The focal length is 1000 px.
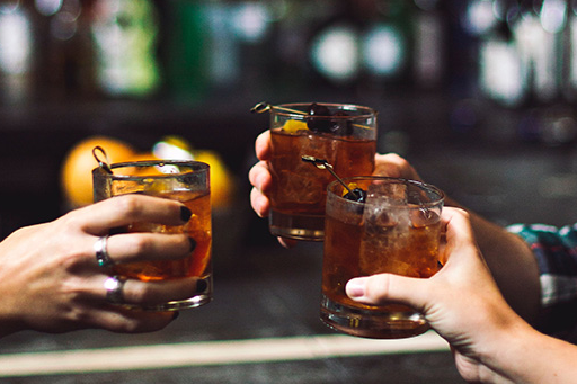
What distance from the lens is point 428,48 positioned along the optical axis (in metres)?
2.79

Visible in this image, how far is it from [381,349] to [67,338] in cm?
36

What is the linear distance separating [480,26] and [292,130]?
2.09 metres

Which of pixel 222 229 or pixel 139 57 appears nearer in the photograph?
pixel 222 229

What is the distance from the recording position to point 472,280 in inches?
26.5

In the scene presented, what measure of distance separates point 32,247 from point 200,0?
2.11m

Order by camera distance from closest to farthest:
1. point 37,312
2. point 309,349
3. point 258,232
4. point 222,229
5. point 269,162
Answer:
point 37,312 < point 269,162 < point 309,349 < point 222,229 < point 258,232

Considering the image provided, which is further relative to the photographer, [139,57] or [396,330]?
[139,57]

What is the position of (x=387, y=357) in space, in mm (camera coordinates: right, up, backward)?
(105, -177, -1070)

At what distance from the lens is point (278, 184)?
0.87 meters

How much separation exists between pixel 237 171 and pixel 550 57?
2.74 feet

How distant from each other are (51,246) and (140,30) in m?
2.04

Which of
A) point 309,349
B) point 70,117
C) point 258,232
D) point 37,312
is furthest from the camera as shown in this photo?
point 70,117

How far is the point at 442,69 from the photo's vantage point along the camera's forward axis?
2812 mm

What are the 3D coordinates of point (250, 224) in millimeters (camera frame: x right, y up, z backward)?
(-70, -60, -1835)

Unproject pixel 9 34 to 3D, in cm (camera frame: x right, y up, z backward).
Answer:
(-74, 42, -264)

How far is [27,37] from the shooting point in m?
2.65

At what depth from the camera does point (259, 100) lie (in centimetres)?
276

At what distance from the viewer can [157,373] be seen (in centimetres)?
103

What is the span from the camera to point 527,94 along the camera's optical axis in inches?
98.4

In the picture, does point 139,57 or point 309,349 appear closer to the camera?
point 309,349

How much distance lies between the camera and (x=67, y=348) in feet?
3.60

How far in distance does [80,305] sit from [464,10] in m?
2.32
